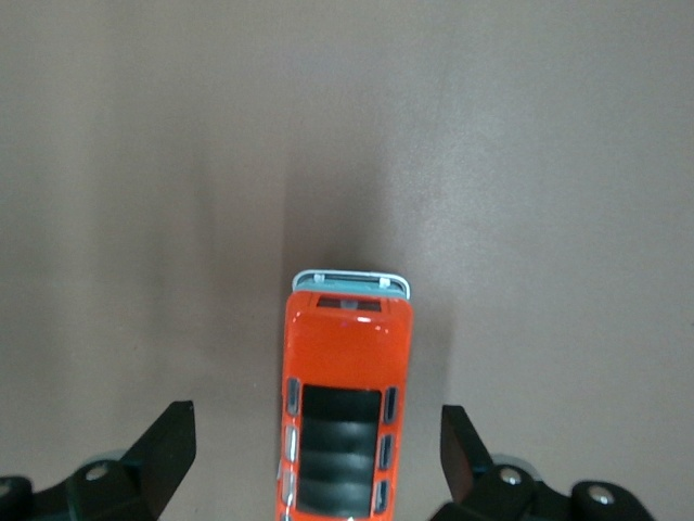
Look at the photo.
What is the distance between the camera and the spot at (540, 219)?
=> 190 mm.
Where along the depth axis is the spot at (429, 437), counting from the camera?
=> 206 mm.
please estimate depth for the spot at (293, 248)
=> 194 mm.
